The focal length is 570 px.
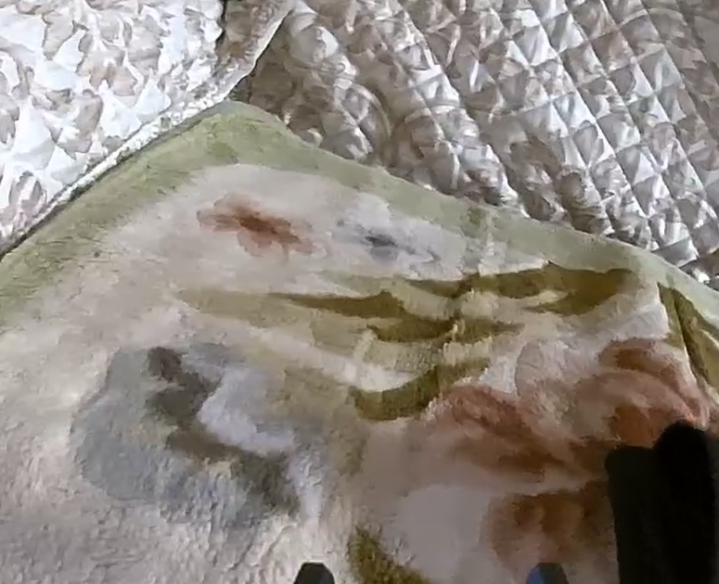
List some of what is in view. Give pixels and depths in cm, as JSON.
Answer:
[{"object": "quilted bedspread", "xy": [621, 51], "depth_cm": 44.6}, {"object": "fleece floral blanket", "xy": [110, 496], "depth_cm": 15.8}]

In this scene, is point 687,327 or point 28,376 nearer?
point 28,376

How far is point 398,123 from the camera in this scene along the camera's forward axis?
485mm

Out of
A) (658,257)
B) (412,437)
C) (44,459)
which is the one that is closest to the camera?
(44,459)

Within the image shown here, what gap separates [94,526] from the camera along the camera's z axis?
0.15m

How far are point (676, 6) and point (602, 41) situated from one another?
0.09 m

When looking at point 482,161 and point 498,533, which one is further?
point 482,161

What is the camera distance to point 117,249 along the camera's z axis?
26.7 cm

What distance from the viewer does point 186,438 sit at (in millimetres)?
187

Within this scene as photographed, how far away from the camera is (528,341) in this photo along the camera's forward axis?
0.985 ft

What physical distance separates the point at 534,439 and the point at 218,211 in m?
0.22

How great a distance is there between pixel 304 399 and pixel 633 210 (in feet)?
1.26

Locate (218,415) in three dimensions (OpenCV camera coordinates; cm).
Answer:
(-5.2, 4.3, 20.1)

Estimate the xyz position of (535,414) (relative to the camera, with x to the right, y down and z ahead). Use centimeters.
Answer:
(8.2, 5.6, 25.3)

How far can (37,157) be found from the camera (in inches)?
10.65

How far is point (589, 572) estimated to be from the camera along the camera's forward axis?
174 millimetres

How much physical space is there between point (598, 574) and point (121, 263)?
0.25 m

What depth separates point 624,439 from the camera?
0.778ft
